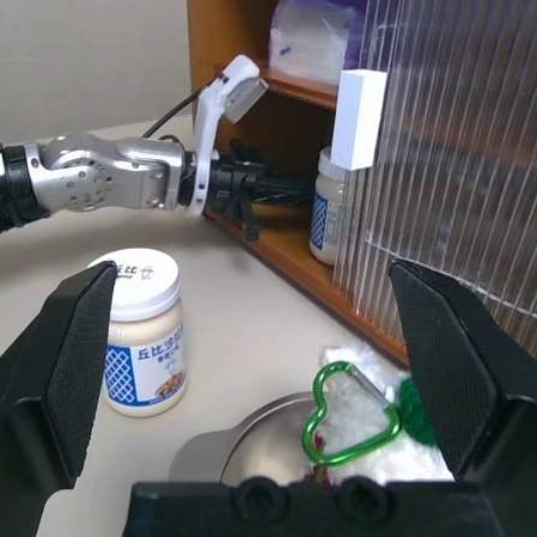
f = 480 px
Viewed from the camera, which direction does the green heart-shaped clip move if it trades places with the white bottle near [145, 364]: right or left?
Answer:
left
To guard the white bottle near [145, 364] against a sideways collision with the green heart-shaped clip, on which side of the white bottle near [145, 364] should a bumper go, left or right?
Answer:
right
